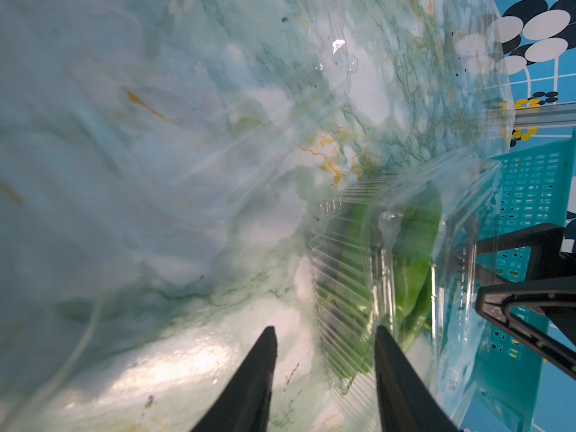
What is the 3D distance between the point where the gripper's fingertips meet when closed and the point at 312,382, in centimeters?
8.9

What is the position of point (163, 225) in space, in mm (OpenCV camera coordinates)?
(-45, 3, 97)

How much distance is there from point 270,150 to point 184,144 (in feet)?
0.125

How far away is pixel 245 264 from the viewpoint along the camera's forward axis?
120mm

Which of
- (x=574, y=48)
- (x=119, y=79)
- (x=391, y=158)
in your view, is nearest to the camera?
(x=119, y=79)

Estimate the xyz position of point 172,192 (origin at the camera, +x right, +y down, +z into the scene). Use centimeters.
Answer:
(-4.2, -0.9, 9.7)

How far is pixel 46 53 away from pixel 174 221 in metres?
0.055

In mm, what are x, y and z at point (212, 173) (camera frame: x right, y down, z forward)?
(-30, -17, 104)

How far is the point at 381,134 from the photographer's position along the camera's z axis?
17.2 cm

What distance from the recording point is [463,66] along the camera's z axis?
252 mm

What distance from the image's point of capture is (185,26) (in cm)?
9.0

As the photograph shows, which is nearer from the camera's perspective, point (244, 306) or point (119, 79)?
point (119, 79)

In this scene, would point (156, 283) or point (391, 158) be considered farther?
point (391, 158)

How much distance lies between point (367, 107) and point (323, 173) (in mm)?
59

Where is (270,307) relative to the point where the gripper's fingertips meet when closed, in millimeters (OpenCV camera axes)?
(-22, 0, 37)

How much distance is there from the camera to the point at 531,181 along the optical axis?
0.877ft

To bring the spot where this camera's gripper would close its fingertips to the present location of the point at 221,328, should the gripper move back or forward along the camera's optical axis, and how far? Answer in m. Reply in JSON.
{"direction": "forward", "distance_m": 0.022}

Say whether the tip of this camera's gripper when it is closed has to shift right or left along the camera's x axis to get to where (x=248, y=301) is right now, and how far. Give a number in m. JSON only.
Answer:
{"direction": "left", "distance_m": 0.032}

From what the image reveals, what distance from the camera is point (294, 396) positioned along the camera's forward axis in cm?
15.6

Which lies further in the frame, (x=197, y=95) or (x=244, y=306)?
(x=244, y=306)

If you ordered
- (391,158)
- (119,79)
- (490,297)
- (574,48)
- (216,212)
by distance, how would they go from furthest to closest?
1. (574,48)
2. (391,158)
3. (490,297)
4. (216,212)
5. (119,79)

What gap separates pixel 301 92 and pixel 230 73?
0.038 metres

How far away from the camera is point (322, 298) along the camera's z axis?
0.483 feet

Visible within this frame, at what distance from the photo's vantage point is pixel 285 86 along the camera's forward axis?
0.117 meters

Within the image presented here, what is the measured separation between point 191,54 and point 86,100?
0.036m

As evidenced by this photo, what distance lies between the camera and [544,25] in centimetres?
30.7

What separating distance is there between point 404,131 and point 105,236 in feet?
0.663
